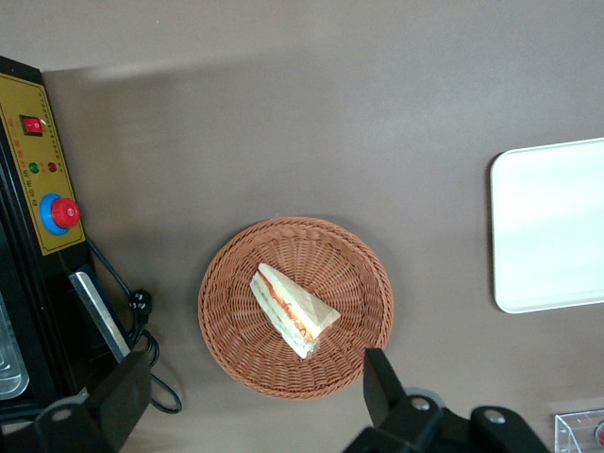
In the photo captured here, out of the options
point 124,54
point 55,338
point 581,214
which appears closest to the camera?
point 55,338

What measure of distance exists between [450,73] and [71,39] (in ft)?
1.819

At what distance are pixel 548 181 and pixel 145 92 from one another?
24.75 inches

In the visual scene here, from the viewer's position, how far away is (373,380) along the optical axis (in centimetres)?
13.2

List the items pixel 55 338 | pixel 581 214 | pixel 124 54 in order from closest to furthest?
pixel 55 338 < pixel 124 54 < pixel 581 214

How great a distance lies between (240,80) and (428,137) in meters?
0.295

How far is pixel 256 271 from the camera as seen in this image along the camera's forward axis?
1.902ft

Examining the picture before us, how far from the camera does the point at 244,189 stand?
569mm

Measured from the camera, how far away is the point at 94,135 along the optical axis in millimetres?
552

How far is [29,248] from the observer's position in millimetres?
455

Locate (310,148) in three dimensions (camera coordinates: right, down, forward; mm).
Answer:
(9, -126, 557)

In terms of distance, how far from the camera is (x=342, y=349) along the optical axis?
601 mm

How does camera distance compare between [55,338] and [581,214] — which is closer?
[55,338]

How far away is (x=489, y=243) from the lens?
586mm

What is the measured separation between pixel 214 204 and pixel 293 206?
0.123m

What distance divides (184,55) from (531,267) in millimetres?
632

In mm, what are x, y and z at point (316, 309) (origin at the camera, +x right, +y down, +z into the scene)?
(17, 112, 529)

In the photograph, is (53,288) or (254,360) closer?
(53,288)

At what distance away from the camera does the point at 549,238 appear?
1.908ft

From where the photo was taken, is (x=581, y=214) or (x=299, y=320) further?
(x=581, y=214)

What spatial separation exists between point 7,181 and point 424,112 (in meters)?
0.561

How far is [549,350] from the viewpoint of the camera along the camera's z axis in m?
0.622

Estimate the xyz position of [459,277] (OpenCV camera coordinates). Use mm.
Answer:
(253, 76, 598)
